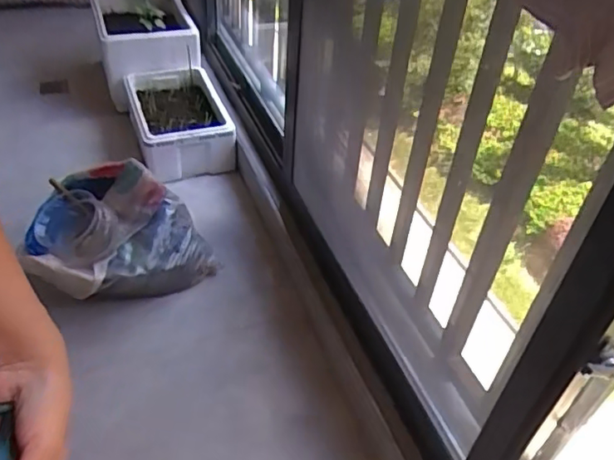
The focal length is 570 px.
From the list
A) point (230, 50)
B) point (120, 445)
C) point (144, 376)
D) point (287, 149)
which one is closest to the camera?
point (120, 445)

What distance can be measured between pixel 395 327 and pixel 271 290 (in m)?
0.448

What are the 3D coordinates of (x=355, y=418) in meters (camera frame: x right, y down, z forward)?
(0.111, 0.436, 1.304)

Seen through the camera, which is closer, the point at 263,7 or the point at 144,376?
the point at 144,376

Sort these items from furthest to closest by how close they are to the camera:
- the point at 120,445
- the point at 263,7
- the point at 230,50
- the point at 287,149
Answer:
the point at 263,7
the point at 230,50
the point at 287,149
the point at 120,445

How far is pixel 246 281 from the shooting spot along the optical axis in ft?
5.414

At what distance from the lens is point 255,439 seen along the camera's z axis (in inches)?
50.99

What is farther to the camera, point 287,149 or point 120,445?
point 287,149

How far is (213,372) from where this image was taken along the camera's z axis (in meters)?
1.414

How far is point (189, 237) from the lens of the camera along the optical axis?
5.176 feet

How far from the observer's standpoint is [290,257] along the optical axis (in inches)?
65.32

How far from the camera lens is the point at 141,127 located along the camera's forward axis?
1.858m

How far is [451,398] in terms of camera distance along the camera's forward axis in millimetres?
1190

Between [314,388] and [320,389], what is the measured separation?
1.7 cm

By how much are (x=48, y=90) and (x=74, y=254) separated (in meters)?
1.068

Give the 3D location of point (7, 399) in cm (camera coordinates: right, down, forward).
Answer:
(-20.3, 11.5, 39.2)

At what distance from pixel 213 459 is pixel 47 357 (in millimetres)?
932

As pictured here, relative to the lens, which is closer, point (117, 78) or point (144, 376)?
point (144, 376)

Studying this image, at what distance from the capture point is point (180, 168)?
1.814 metres

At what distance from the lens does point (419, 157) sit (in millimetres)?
1285

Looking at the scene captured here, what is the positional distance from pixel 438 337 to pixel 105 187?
91.8cm

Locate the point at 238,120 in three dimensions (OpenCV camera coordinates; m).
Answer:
(-0.226, -0.360, 1.874)

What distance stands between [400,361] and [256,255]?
24.61 inches
